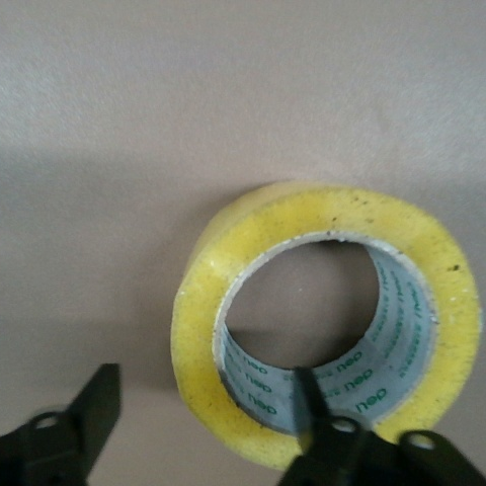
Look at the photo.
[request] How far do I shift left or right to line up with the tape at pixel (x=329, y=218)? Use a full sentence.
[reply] The lateral offset of the tape at pixel (x=329, y=218) from the gripper fingertips is 42 millimetres to the right.
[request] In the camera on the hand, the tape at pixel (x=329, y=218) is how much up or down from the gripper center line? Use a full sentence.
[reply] To bring the jaws onto the tape at pixel (x=329, y=218) vertically in the wrist view, the gripper should travel 75 millimetres up.
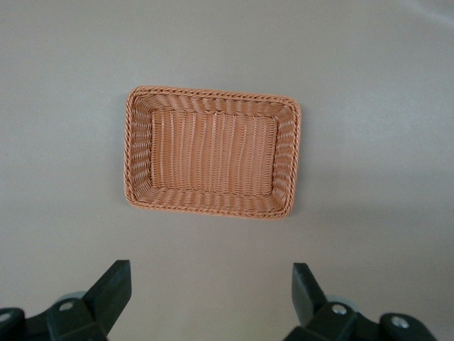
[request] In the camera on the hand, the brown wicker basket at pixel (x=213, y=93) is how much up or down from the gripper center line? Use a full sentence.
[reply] To bring the jaws onto the brown wicker basket at pixel (x=213, y=93) vertically in the wrist view, the gripper should travel 185 millimetres up.
